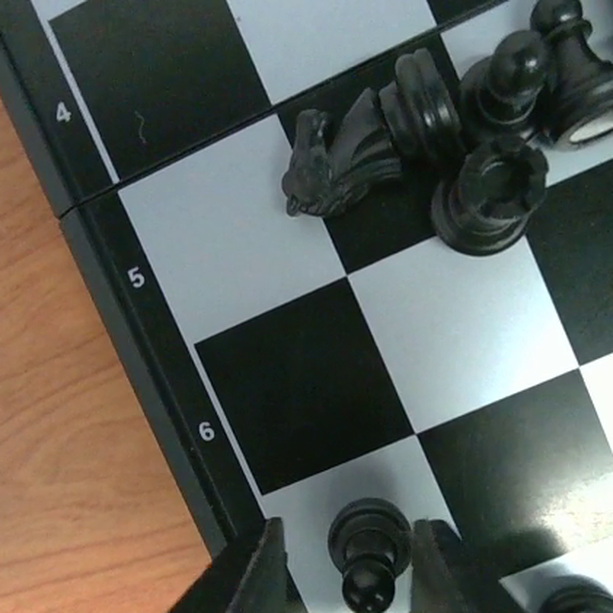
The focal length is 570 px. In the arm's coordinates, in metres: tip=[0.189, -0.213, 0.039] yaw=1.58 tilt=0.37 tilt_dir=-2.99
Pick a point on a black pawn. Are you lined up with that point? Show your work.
Black pawn: pixel (369, 535)
Going straight down, the gripper lands at: (349, 554)
Error right in the image ≈ 0.003 m
Error up in the image ≈ 0.001 m
Image right, in the arm's axes = (cos(yaw), sin(yaw)) = (cos(1.58), sin(1.58)) = (-0.009, 1.000)
Image up, in the arm's axes = (-sin(yaw), cos(yaw)) = (-1.000, -0.009)
Move = error right · image right + error up · image up = 0.003 · (-0.009, 1.000) + 0.001 · (-1.000, -0.009) = (-0.001, 0.003) m
New position = tip + move = (0.189, -0.213) + (-0.001, 0.003) = (0.188, -0.210) m
Distance to move = √((-0.001)² + 0.003²) = 0.003 m
Lined up (within 0.02 m)? 0.003 < 0.02, so yes
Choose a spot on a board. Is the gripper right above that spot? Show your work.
Board: pixel (588, 396)
Going straight down, the gripper lands at: (349, 554)
Error right in the image ≈ 0.042 m
Error up in the image ≈ 0.026 m
Image right, in the arm's axes = (cos(yaw), sin(yaw)) = (cos(1.58), sin(1.58)) = (-0.009, 1.000)
Image up, in the arm's axes = (-sin(yaw), cos(yaw)) = (-1.000, -0.009)
Move = error right · image right + error up · image up = 0.042 · (-0.009, 1.000) + 0.026 · (-1.000, -0.009) = (-0.026, 0.042) m
New position = tip + move = (0.189, -0.213) + (-0.026, 0.042) = (0.163, -0.171) m
Distance to move = √((-0.026)² + 0.042²) = 0.049 m
Lined up (within 0.02 m)? 0.049 ≥ 0.02, so no
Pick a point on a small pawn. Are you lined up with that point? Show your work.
Small pawn: pixel (501, 85)
Going straight down, the gripper lands at: (349, 554)
Error right in the image ≈ 0.022 m
Error up in the image ≈ 0.072 m
Image right, in the arm's axes = (cos(yaw), sin(yaw)) = (cos(1.58), sin(1.58)) = (-0.009, 1.000)
Image up, in the arm's axes = (-sin(yaw), cos(yaw)) = (-1.000, -0.009)
Move = error right · image right + error up · image up = 0.022 · (-0.009, 1.000) + 0.072 · (-1.000, -0.009) = (-0.072, 0.021) m
New position = tip + move = (0.189, -0.213) + (-0.072, 0.021) = (0.117, -0.192) m
Distance to move = √((-0.072)² + 0.021²) = 0.075 m
Lined up (within 0.02 m)? 0.075 ≥ 0.02, so no
